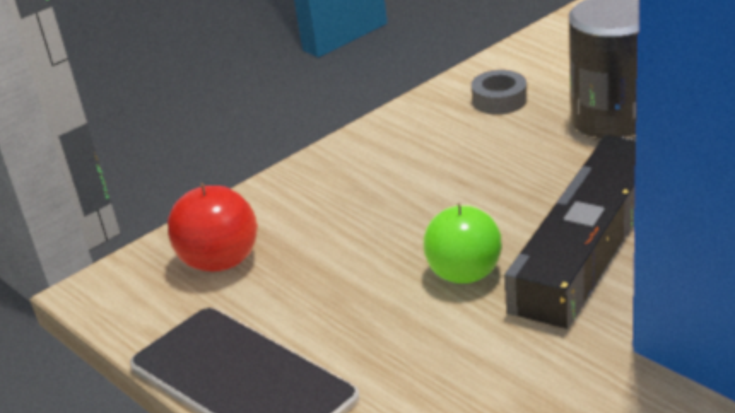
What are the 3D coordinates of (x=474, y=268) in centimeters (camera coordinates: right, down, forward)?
(7.9, 4.6, 87.9)

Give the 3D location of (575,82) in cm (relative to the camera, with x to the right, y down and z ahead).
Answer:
(18.0, -10.8, 103.4)

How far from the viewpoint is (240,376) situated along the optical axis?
840mm

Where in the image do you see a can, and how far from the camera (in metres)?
[604, 65], 1.001 metres

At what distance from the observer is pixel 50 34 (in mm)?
2085

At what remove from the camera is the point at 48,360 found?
205.2 centimetres

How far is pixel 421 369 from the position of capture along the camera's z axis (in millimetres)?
835

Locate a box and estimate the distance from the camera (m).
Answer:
[575, 238], 0.874 m

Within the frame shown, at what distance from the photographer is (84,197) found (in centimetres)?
224.7

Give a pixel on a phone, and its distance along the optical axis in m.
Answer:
(245, 383), 0.834 m

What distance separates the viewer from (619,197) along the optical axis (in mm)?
910

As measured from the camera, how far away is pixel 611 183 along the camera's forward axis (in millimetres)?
927

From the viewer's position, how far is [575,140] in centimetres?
105.4
